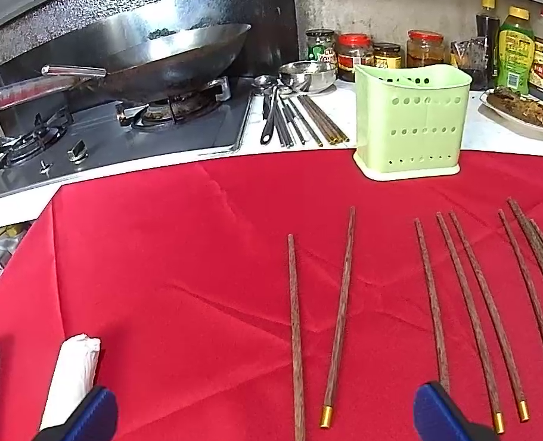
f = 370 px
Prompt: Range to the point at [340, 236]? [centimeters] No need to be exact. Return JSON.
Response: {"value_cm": 38}

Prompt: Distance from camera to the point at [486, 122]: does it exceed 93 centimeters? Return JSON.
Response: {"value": false}

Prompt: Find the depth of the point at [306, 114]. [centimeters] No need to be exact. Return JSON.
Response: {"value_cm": 68}

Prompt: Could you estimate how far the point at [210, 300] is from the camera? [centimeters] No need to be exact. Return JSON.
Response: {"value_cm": 33}

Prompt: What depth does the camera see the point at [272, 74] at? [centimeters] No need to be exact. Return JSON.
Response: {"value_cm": 90}

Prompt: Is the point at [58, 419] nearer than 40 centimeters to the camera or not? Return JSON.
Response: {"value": true}

